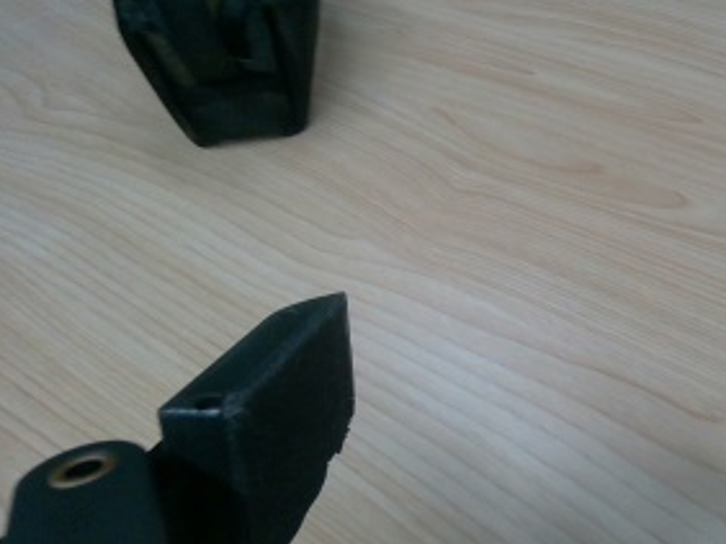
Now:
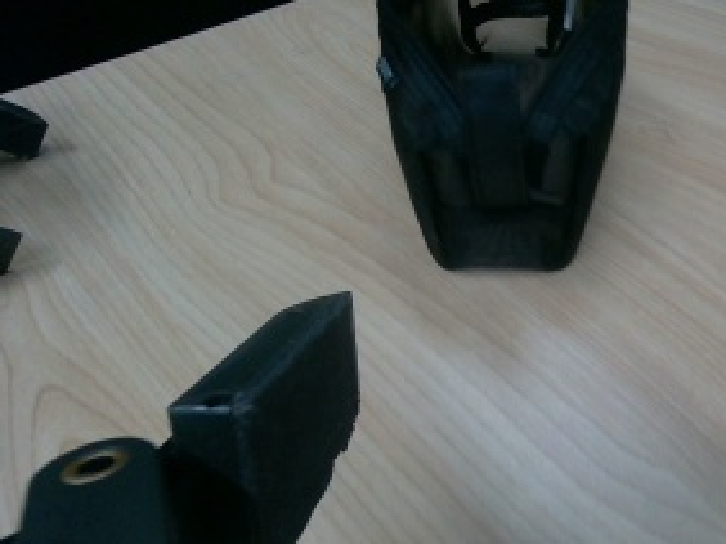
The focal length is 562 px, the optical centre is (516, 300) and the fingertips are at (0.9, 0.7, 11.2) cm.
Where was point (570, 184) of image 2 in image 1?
[274, 52]
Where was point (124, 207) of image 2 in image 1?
out of view
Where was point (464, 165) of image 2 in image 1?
[174, 42]
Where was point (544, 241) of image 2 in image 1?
[275, 109]
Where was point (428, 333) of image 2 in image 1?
[185, 190]
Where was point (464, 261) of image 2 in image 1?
[214, 136]
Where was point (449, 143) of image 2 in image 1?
[159, 25]
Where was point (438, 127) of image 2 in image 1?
[150, 14]
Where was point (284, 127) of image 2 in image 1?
[55, 66]
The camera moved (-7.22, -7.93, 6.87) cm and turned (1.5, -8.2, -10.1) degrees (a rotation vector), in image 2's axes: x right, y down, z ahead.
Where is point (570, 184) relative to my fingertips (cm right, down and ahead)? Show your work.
Same point in image 1: (274, 52)
Lens distortion: small
Corrected for the turn = (274, 52) rotated by (-1.5, 8.2, 10.1) degrees = (409, 50)
Disparity in x = 409 - 570 = -161 px
Pixels from centre = 409 - 516 = -107 px
Depth = (focal length * move right - pixels from centre * move ahead) / disparity = (562 * (-7.22) - (-107) * 6.87) / (-161) = (-4057.64 - (-735.09)) / (-161) = -3322.55 / (-161) = 20.6 cm
Right of the camera = (x - centre x) * depth / focal length = (570 - 516) * 20.6 / 562 = 2.0 cm
Down from the camera = (y - centre y) * depth / focal length = (184 - 300) * 20.6 / 562 = -4.3 cm
From the fingertips = (right, down, depth) - fingertips = (2.0, -4.3, 20.6) - (0.9, 0.7, 11.2) = (1.1, -5.0, 9.4) cm
Would closing now pinch that exact spot? no
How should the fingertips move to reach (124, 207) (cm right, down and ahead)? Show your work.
Same point in image 1: out of view, so can't triangulate
Estimated depth ≈ 26.2 cm
Right of the camera ≈ -18.5 cm
Down from the camera ≈ -4.4 cm
From the fingertips = (right, down, depth) - fingertips = (-18.5, -4.4, 26.2) - (0.9, 0.7, 11.2) = (-19.4, -5.1, 15.0) cm
Would closing now pinch that exact spot? no
